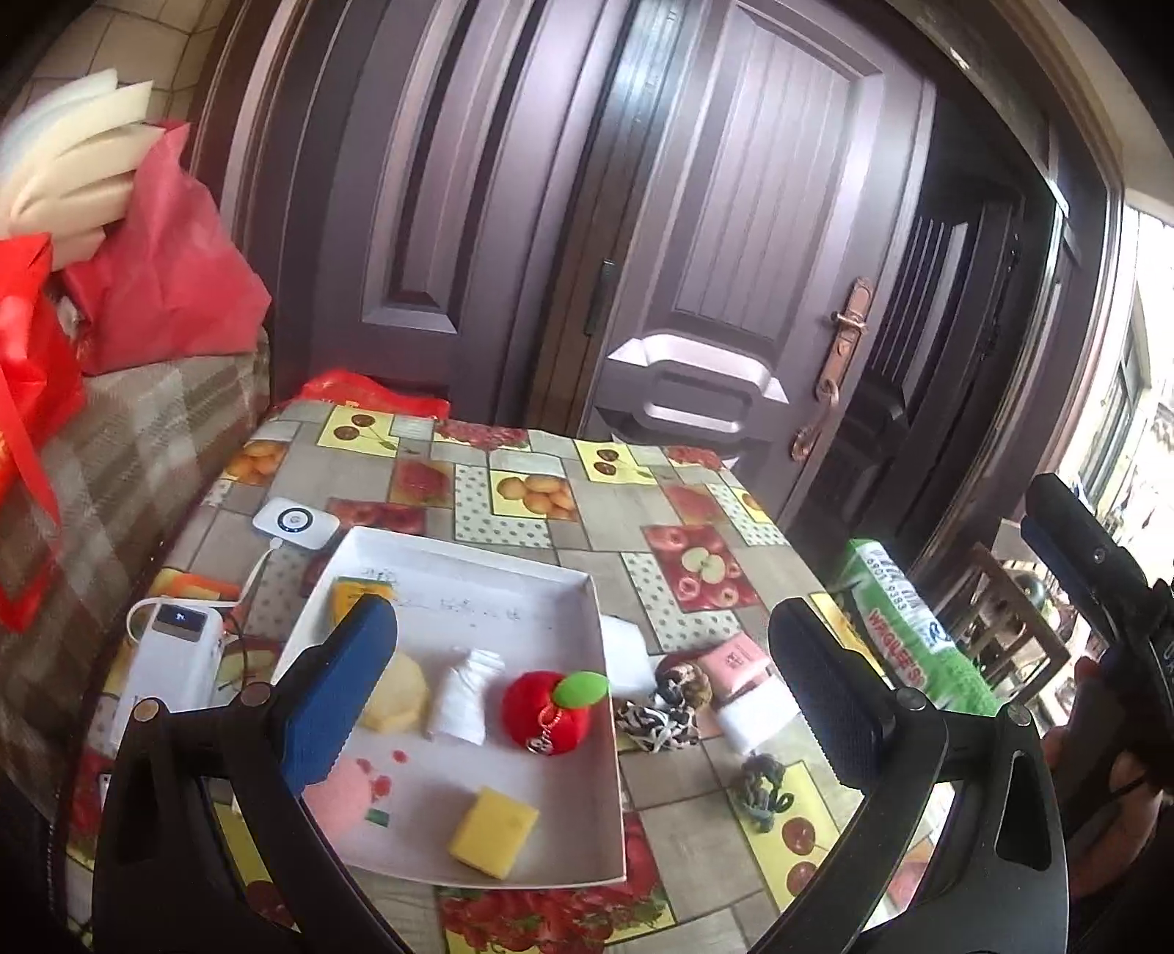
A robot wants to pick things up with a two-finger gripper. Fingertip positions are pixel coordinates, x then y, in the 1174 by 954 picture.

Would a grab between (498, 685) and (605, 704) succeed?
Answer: No

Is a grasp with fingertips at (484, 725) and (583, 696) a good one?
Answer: No

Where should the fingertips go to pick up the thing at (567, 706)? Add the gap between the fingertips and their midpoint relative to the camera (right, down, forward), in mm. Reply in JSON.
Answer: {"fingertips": [[550, 765], [559, 671]], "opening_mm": 89, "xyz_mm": [-20, 181, 315]}

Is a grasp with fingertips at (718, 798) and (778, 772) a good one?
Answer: Yes

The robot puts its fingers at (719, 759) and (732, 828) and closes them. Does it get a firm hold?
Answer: No

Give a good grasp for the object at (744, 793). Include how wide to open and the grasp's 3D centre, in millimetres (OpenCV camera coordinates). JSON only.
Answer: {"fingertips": [[729, 764], [782, 824]], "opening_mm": 80, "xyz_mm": [151, 270, 298]}

